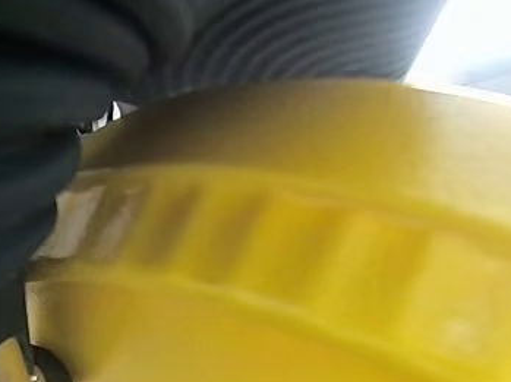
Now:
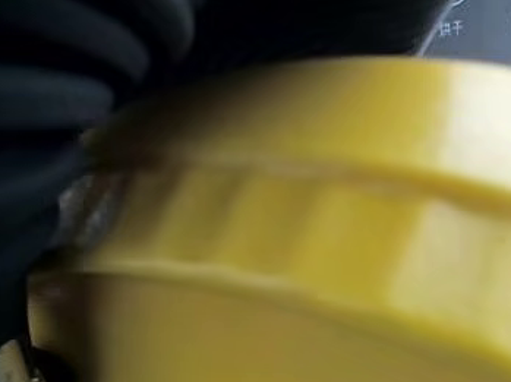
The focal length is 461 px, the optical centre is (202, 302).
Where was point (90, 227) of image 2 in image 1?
moved
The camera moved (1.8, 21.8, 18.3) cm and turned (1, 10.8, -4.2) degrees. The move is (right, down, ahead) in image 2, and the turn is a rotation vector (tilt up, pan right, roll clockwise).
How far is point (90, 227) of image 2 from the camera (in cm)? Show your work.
Same point in image 1: it moved, so can't triangulate
Depth ~ 7.8 cm
